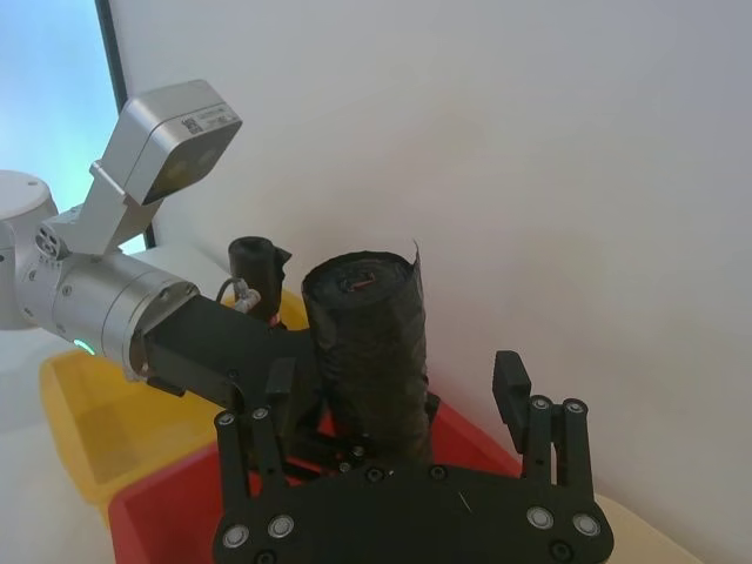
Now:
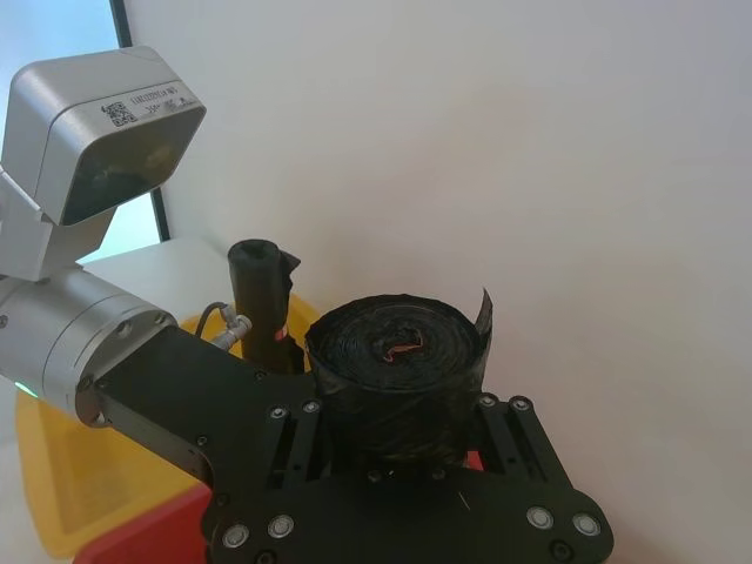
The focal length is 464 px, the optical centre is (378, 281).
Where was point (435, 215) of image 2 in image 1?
[408, 211]
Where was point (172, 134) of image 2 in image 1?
[218, 141]
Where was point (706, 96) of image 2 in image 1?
[609, 112]
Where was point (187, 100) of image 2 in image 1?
[232, 116]
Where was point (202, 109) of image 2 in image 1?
[240, 123]
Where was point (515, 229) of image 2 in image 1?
[474, 220]
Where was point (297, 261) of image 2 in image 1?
[289, 255]
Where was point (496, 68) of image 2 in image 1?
[454, 88]
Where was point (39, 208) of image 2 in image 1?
[124, 193]
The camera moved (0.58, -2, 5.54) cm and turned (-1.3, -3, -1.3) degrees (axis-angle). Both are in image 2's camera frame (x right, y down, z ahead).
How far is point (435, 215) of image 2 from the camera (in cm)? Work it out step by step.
Match in image 1: (408, 211)
Lens distortion: small
Corrected for the turn = (408, 211) rotated by (1.3, 3, 1.3) degrees = (434, 201)
Shift in y = 201 - 215 = -14 px
Pixels from centre = 201 - 281 = -80 px
Depth = (focal length * move down - pixels from centre * move ahead) / shift = (464 * (-2) - (-80) * 5.54) / (-14) = (-928 - (-443.2)) / (-14) = -484.8 / (-14) = 34.6 cm
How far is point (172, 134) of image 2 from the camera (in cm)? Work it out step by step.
Match in image 1: (218, 141)
Lens distortion: small
Corrected for the turn = (218, 141) rotated by (1.3, 3, 1.3) degrees = (247, 129)
Shift in x = 247 - 172 = 75 px
Pixels from centre = 247 - 378 = -131 px
Depth = (focal length * move right - pixels from centre * move ahead) / shift = (464 * 0.58 - (-131) * 5.54) / 75 = (269.12 - (-725.74)) / 75 = 994.86 / 75 = 13.3 cm
